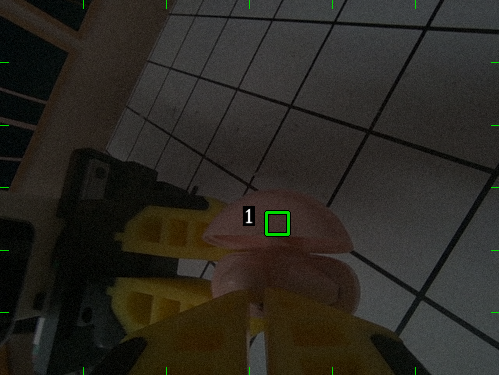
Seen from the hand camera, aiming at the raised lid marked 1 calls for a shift up.
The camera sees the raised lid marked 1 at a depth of 0.09 m.
